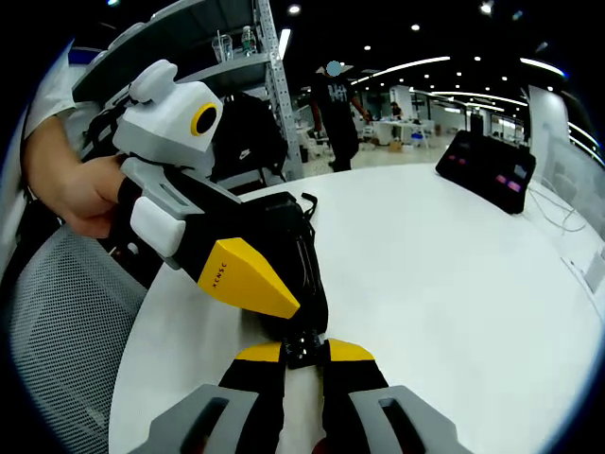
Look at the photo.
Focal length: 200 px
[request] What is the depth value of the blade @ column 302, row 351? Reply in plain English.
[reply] Around 4.6 in.
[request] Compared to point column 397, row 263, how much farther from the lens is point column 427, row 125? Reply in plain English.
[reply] Roughly 112.9 in.
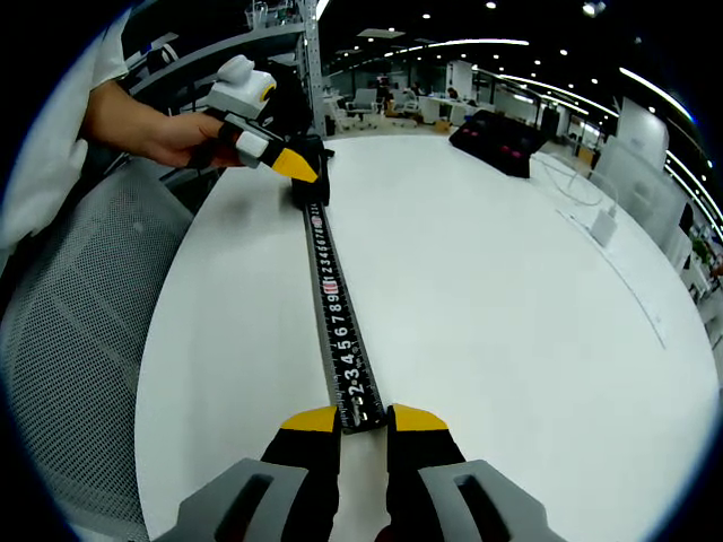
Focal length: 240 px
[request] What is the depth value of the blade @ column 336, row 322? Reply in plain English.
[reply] Around 6.1 in.
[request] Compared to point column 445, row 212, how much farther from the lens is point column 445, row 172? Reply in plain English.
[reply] Roughly 3.1 in.
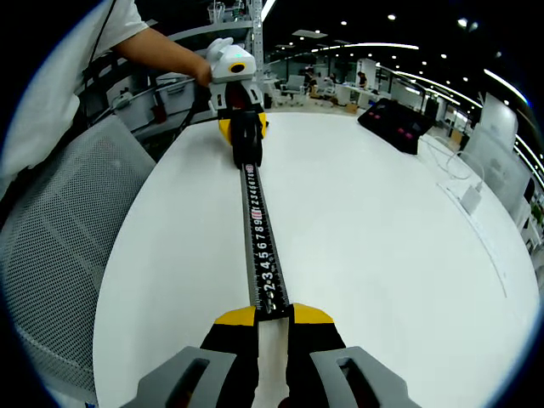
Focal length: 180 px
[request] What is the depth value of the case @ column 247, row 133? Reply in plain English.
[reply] Around 9.7 in.
